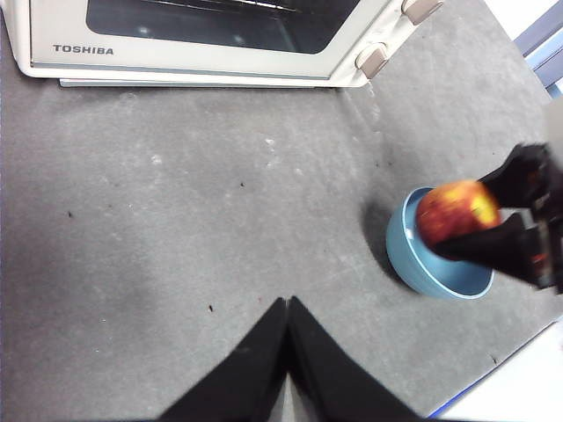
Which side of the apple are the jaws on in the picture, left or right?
left
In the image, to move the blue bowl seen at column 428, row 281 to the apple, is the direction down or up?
up
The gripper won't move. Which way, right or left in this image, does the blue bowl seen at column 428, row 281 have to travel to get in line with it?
left
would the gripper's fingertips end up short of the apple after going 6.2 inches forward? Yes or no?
yes
